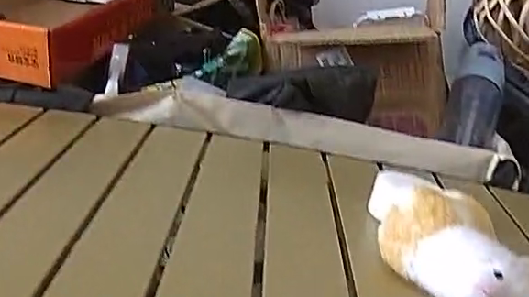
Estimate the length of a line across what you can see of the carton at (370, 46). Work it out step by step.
True size ≈ 23.6 cm
Edges: (264, 48), (441, 46)
Size in the image = √((441 − 264)² + (48 − 46)²) = 177 px
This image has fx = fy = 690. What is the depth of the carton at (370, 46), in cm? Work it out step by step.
Depth = focal length × true size / size in the image = 690 × 23.6 / 177 = 92.0 cm
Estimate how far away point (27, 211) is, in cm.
47.0
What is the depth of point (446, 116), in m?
0.845
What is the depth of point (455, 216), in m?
0.432
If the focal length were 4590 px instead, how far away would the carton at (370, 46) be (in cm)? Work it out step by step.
Depth = focal length × true size / size in the image = 4590 × 23.6 / 177 = 612.0 cm
